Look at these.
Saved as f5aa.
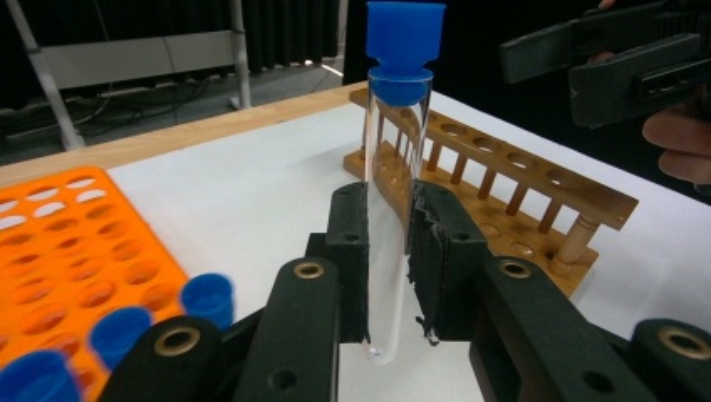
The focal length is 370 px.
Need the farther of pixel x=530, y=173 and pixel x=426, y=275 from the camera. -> pixel x=530, y=173
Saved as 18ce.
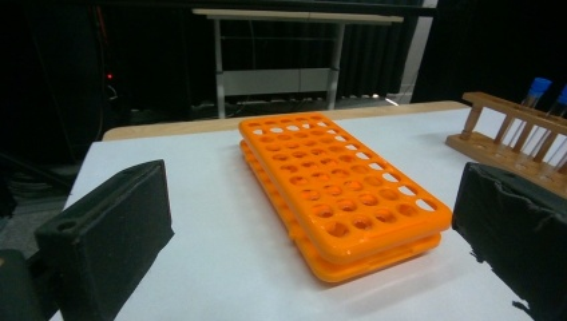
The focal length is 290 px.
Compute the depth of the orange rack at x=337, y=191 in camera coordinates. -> roughly 26.9 centimetres
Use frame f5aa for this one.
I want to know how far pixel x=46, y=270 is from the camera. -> roughly 19.7 centimetres
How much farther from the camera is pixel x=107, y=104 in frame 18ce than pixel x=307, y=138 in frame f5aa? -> 88.2 centimetres
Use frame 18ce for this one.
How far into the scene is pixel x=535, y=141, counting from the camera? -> roughly 48.6 centimetres
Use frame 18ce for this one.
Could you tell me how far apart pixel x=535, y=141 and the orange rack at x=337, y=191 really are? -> roughly 43.8 centimetres
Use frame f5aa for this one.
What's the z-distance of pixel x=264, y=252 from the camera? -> roughly 28.8 centimetres
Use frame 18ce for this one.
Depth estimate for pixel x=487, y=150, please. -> roughly 42.6 centimetres
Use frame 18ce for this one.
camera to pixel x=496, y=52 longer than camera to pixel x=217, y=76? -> no
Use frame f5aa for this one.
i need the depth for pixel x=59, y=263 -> roughly 20.1 centimetres
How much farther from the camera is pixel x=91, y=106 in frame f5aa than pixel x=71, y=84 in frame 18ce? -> 56.7 centimetres
